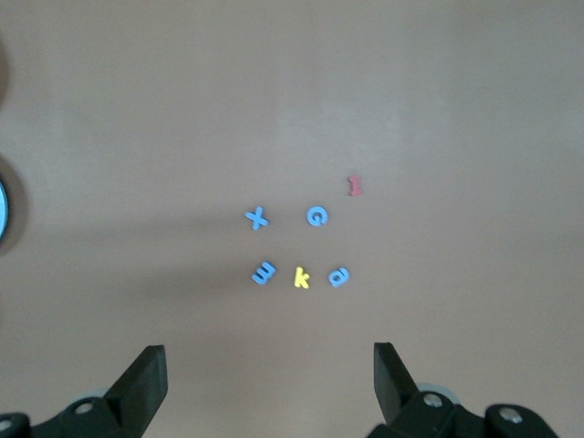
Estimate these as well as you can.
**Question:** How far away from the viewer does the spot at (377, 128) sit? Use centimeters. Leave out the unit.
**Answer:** 57.1

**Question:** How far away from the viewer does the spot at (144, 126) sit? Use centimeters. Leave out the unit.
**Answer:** 57.4

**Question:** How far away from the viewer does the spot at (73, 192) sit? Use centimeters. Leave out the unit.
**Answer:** 58.7

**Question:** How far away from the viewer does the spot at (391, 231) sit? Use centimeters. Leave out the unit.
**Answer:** 59.3

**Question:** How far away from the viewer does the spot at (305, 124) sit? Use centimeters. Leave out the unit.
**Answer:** 57.8

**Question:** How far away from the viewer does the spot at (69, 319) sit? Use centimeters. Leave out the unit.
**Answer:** 61.1

